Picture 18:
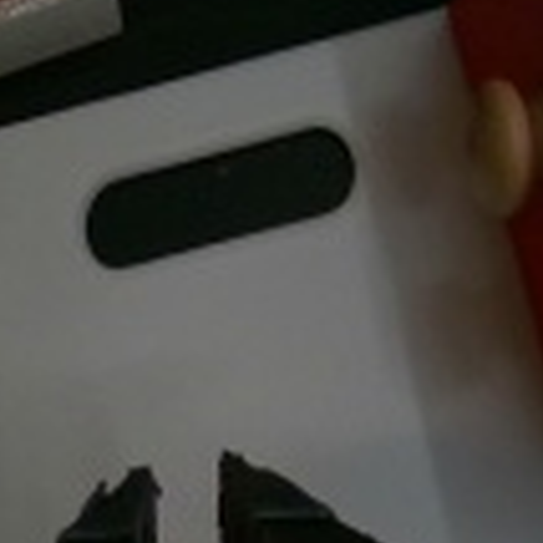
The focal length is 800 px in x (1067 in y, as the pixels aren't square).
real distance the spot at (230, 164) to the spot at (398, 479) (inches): 3
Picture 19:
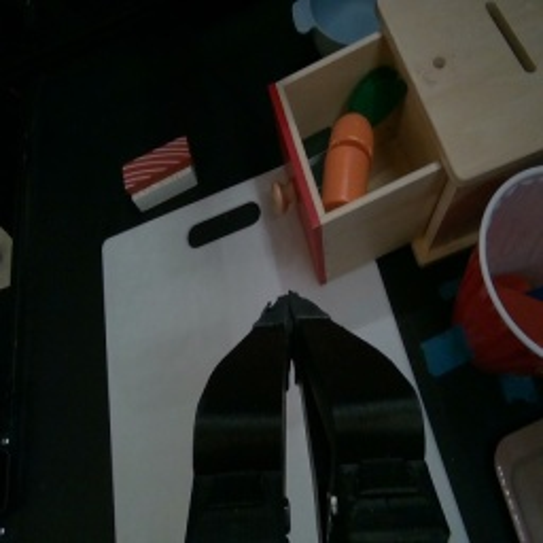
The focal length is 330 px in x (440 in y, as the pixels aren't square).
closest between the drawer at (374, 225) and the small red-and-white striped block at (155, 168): drawer
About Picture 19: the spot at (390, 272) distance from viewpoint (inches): 12
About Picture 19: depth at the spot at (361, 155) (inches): 11
